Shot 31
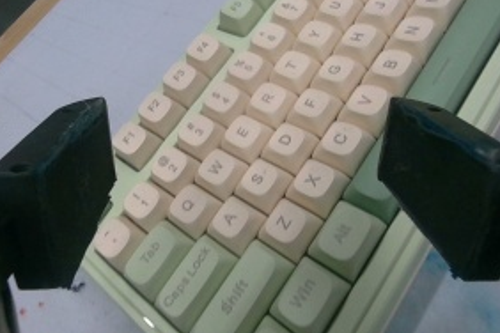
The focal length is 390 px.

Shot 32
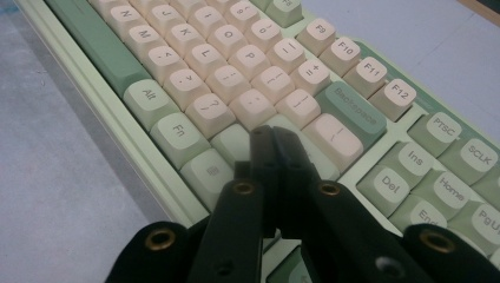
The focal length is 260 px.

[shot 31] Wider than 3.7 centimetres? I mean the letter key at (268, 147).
no
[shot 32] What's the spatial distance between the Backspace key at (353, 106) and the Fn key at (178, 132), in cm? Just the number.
8.5
